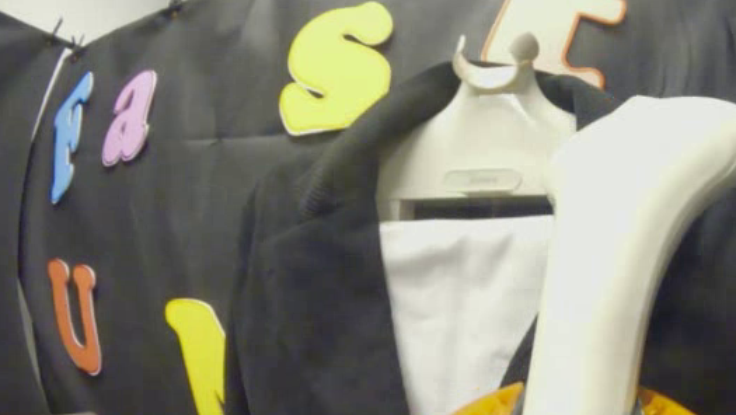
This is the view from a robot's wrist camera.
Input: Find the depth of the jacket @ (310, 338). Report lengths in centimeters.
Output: 24.1 cm
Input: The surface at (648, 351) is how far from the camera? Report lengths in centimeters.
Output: 16.4 cm
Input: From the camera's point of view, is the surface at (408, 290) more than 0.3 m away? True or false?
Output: false
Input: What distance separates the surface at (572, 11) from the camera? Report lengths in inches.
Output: 20.1 in
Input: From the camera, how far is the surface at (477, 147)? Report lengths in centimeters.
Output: 26.7 cm
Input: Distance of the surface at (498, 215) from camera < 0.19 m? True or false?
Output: false
